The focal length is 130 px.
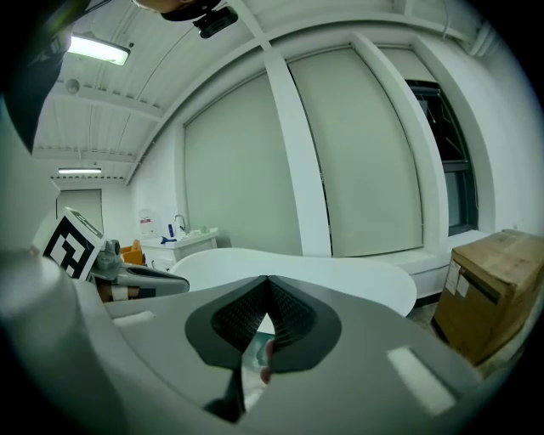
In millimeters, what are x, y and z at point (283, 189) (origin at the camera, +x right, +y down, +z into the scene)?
(95, -204, 1017)

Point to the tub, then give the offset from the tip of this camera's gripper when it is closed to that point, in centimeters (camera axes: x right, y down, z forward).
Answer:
[340,277], offset (43.5, 33.4, 59.4)

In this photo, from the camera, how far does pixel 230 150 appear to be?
3.937 ft

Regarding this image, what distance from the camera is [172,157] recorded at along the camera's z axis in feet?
4.700

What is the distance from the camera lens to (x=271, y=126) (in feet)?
3.298

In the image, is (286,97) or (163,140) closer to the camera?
(286,97)

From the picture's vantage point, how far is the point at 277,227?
1.067 m

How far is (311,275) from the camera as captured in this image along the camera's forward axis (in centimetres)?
79.0

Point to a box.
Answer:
(493, 290)

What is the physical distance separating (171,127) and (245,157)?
1.571 m

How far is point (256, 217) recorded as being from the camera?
114.2 cm

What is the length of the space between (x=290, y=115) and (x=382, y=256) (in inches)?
49.90

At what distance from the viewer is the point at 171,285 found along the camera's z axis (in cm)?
11.9

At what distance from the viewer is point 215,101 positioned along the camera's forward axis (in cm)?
124.5

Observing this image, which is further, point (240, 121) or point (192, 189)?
point (192, 189)

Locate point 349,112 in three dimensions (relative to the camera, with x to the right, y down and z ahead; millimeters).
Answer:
(611, -804, 754)

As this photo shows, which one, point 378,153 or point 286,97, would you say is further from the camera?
point 286,97

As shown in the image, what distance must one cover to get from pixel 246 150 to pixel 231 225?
74.4 cm

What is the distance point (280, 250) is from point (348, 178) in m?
0.776
